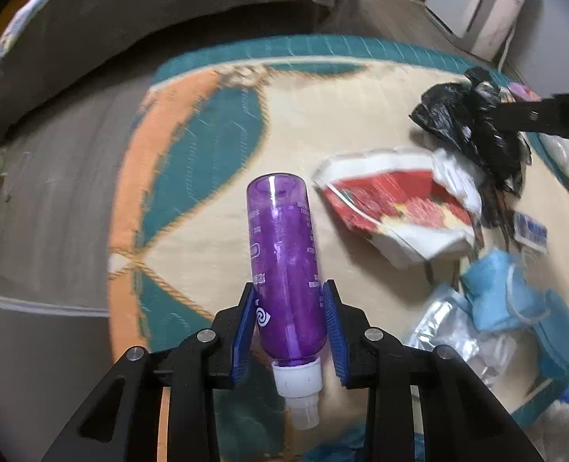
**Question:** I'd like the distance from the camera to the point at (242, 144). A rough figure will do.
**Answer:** roughly 16cm

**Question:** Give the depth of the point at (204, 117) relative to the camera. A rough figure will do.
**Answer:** roughly 16cm

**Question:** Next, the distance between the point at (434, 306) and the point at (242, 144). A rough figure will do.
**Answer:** roughly 16cm

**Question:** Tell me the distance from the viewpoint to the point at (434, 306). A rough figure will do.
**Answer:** roughly 12cm

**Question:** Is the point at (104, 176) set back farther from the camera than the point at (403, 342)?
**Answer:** yes

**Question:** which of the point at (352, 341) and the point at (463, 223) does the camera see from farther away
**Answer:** the point at (463, 223)

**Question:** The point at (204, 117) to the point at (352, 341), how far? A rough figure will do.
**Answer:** roughly 17cm

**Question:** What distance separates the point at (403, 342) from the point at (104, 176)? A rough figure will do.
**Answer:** roughly 61cm

